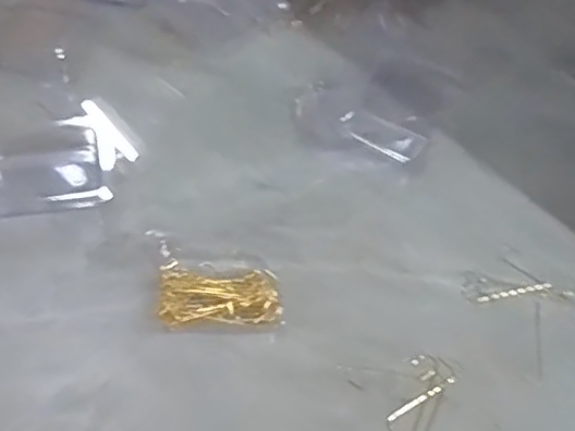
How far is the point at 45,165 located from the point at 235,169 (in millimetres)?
136

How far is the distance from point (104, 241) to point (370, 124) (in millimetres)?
214

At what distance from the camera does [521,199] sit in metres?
0.492

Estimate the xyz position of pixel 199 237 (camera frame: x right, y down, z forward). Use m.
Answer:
(-0.059, 0.015, 0.437)

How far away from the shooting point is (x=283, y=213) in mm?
464

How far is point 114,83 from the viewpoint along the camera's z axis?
50.2cm

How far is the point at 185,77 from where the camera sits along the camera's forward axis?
0.525 m

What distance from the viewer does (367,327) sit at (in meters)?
0.423

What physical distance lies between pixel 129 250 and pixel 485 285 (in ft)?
0.744

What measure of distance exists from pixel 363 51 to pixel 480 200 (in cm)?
15.8

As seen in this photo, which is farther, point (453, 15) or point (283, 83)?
point (453, 15)

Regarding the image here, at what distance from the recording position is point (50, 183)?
1.437 ft

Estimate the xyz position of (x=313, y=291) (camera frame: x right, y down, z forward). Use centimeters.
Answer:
(1.4, 4.9, 43.1)

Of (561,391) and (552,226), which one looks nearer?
(561,391)

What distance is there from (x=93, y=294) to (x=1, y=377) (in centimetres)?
7.6

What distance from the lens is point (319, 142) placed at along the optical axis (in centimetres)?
50.3

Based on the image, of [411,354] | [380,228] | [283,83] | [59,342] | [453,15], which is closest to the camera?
[59,342]

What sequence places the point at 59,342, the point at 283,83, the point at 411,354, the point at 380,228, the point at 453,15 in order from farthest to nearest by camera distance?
the point at 453,15, the point at 283,83, the point at 380,228, the point at 411,354, the point at 59,342

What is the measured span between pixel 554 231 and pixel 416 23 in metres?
0.204

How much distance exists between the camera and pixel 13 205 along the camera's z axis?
427 mm

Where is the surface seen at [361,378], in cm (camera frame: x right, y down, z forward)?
(4.1, 9.7, 40.3)

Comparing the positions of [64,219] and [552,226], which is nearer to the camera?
[64,219]

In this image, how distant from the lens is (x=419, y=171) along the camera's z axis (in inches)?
19.43
